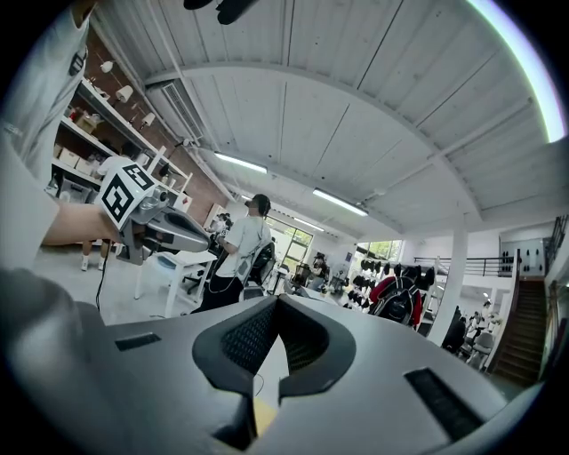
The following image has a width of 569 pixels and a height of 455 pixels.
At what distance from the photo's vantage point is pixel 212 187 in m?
4.500

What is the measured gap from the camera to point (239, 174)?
386.0 cm

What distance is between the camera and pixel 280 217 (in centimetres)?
483.3

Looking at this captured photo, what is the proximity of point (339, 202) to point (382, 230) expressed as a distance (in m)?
1.992

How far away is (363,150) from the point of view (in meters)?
1.531

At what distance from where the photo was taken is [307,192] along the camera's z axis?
334.6cm

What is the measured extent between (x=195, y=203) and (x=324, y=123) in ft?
14.148

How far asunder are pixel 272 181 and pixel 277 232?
6.158 ft

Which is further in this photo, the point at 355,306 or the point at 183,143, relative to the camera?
the point at 355,306

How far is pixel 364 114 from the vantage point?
1.052 m

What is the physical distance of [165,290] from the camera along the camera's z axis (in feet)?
4.904

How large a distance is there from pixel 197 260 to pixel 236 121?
2282 mm

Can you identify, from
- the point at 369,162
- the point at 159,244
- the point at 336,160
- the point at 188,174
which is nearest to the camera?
the point at 159,244

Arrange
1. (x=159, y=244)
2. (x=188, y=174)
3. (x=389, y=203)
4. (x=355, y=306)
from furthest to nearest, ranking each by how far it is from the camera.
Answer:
1. (x=188, y=174)
2. (x=355, y=306)
3. (x=389, y=203)
4. (x=159, y=244)

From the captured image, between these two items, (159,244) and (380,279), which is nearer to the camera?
(159,244)

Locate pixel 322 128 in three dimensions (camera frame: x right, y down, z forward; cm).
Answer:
(50.6, -130.4, 149.8)

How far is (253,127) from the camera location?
1.923 metres

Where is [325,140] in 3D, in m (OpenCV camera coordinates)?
(0.598, -1.233, 1.673)

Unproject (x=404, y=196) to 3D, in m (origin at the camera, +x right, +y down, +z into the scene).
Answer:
(2.138, -0.539, 1.865)

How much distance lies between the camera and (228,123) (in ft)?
6.543

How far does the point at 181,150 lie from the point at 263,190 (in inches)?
104.86

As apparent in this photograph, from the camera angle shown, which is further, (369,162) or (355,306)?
(355,306)

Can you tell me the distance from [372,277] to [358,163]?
2.390m
